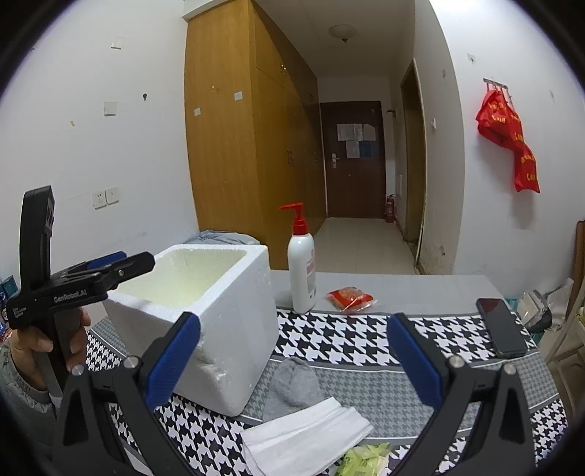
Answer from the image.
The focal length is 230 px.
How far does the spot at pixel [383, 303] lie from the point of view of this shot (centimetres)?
39.6 cm
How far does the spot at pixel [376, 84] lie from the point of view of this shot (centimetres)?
273.9 cm
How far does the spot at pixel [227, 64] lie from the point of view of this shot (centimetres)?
109.2 cm
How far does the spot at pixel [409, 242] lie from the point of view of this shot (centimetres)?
253.3 cm
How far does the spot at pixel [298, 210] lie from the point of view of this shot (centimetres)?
35.9 cm
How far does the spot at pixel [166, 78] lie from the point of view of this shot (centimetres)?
103.6 cm
